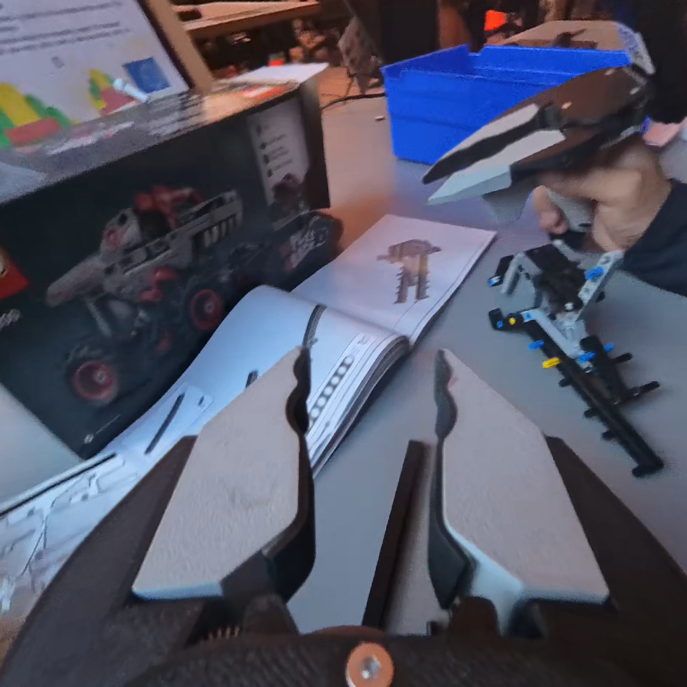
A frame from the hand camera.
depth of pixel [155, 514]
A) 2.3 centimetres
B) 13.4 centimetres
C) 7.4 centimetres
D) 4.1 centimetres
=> C
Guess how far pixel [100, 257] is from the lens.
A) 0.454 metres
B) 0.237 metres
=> B
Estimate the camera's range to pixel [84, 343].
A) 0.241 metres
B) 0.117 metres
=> A
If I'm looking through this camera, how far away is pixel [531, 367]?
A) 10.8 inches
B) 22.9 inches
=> A
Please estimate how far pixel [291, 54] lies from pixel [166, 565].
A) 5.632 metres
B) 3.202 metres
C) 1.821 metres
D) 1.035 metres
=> A
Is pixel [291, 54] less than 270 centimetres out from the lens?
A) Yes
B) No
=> B
